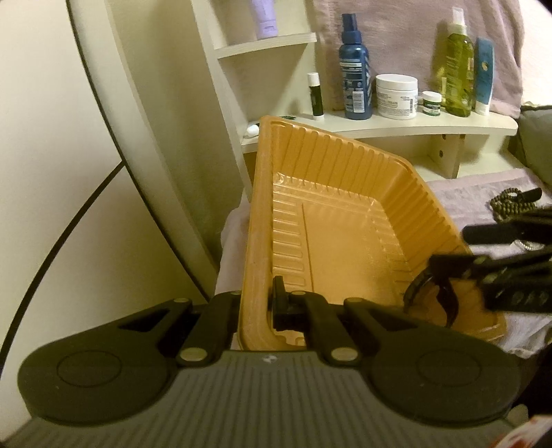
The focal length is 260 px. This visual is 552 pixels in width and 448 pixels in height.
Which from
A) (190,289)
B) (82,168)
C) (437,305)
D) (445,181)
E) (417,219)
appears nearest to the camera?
(437,305)

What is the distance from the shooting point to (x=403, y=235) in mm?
266

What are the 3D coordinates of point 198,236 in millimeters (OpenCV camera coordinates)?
(-147, 33, 516)

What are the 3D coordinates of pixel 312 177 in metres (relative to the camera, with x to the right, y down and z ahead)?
(0.052, -0.052, 0.309)

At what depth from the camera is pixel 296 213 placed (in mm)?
265

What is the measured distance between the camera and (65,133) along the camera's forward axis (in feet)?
0.807

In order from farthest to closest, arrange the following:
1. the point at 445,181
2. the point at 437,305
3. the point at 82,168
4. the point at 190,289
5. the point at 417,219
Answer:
the point at 190,289 → the point at 445,181 → the point at 82,168 → the point at 417,219 → the point at 437,305

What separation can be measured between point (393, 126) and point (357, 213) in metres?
0.127

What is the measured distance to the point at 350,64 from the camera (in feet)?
0.885

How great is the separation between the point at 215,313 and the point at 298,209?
198mm

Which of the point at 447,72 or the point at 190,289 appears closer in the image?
the point at 447,72

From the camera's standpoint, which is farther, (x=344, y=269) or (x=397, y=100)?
(x=397, y=100)

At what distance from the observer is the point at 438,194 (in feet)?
1.013

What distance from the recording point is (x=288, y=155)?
29.1cm

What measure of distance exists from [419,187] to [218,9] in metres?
0.342

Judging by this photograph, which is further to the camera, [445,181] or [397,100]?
[445,181]

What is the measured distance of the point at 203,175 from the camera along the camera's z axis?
1.522 feet

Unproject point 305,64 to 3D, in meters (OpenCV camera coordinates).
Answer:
(0.052, -0.226, 0.321)

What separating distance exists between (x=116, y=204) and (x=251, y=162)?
0.223 meters

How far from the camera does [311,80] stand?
0.984 feet

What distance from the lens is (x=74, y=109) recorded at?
0.839 ft

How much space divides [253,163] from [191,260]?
0.316 m

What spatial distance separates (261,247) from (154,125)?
37.1 centimetres
